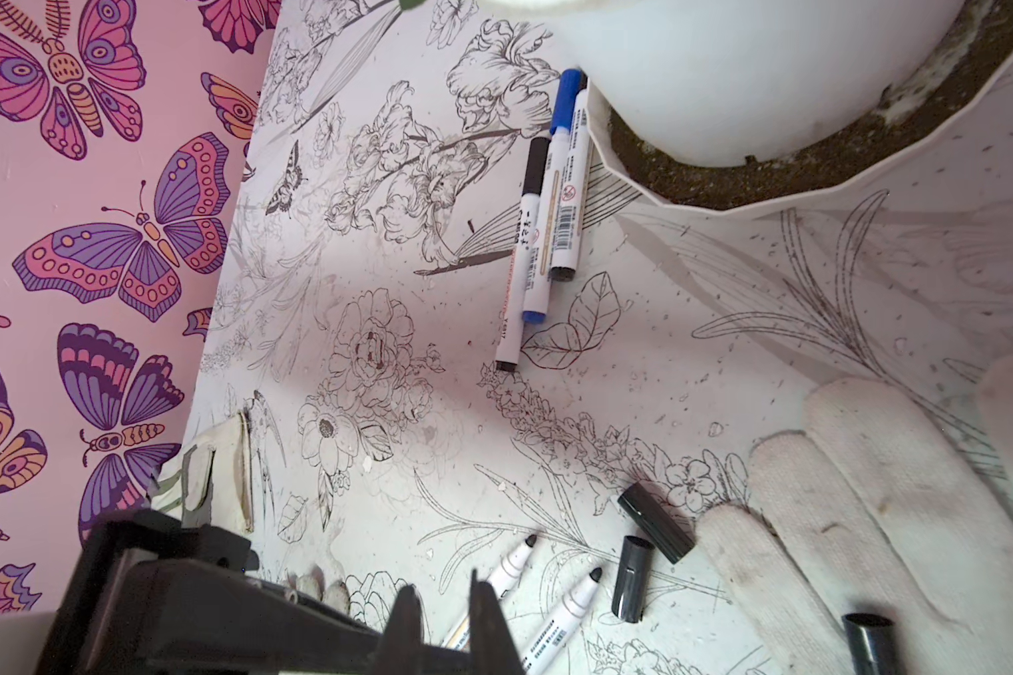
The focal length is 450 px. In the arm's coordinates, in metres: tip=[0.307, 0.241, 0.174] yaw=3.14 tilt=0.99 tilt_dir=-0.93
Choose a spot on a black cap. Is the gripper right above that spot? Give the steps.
Black cap: pixel (673, 541)
Going straight down, the gripper lands at: (661, 540)
Offset right in the picture ≈ 0.005 m
Offset up in the picture ≈ 0.000 m
Picture right, in the arm's axes = (cos(yaw), sin(yaw)) = (cos(3.14), sin(3.14)) = (-1.000, 0.002)
Picture up, in the arm's axes = (-sin(yaw), cos(yaw)) = (-0.002, -1.000)
Move = offset right × picture right + offset up × picture up = 0.005 × (-1.000, 0.002) + 0.000 × (-0.002, -1.000) = (-0.005, 0.000) m
New position = tip + move = (0.307, 0.241) + (-0.005, 0.000) = (0.302, 0.241) m
Distance to move = √((-0.005)² + 0.000²) = 0.005 m
Lined up (within 0.02 m)? 0.005 < 0.02, so yes
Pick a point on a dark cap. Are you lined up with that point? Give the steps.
Dark cap: pixel (868, 630)
Going straight down, the gripper lands at: (661, 540)
Offset right in the picture ≈ 0.065 m
Offset up in the picture ≈ -0.022 m
Picture right, in the arm's axes = (cos(yaw), sin(yaw)) = (cos(3.14), sin(3.14)) = (-1.000, 0.002)
Picture up, in the arm's axes = (-sin(yaw), cos(yaw)) = (-0.002, -1.000)
Move = offset right × picture right + offset up × picture up = 0.065 × (-1.000, 0.002) + (-0.022) × (-0.002, -1.000) = (-0.065, 0.022) m
New position = tip + move = (0.307, 0.241) + (-0.065, 0.022) = (0.242, 0.263) m
Distance to move = √((-0.065)² + 0.022²) = 0.069 m
Lined up (within 0.02 m)? 0.069 ≥ 0.02, so no
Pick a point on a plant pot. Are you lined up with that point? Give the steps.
Plant pot: pixel (770, 206)
Going straight down, the gripper lands at: (661, 540)
Offset right in the picture ≈ 0.062 m
Offset up in the picture ≈ 0.131 m
Picture right, in the arm's axes = (cos(yaw), sin(yaw)) = (cos(3.14), sin(3.14)) = (-1.000, 0.002)
Picture up, in the arm's axes = (-sin(yaw), cos(yaw)) = (-0.002, -1.000)
Move = offset right × picture right + offset up × picture up = 0.062 × (-1.000, 0.002) + 0.131 × (-0.002, -1.000) = (-0.062, -0.131) m
New position = tip + move = (0.307, 0.241) + (-0.062, -0.131) = (0.245, 0.110) m
Distance to move = √((-0.062)² + (-0.131)²) = 0.145 m
Lined up (within 0.02 m)? 0.145 ≥ 0.02, so no
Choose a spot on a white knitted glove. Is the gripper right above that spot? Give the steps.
White knitted glove: pixel (899, 538)
Going straight down, the gripper lands at: (661, 540)
Offset right in the picture ≈ 0.078 m
Offset up in the picture ≈ 0.005 m
Picture right, in the arm's axes = (cos(yaw), sin(yaw)) = (cos(3.14), sin(3.14)) = (-1.000, 0.002)
Picture up, in the arm's axes = (-sin(yaw), cos(yaw)) = (-0.002, -1.000)
Move = offset right × picture right + offset up × picture up = 0.078 × (-1.000, 0.002) + 0.005 × (-0.002, -1.000) = (-0.078, -0.005) m
New position = tip + move = (0.307, 0.241) + (-0.078, -0.005) = (0.229, 0.236) m
Distance to move = √((-0.078)² + (-0.005)²) = 0.078 m
Lined up (within 0.02 m)? 0.078 ≥ 0.02, so no
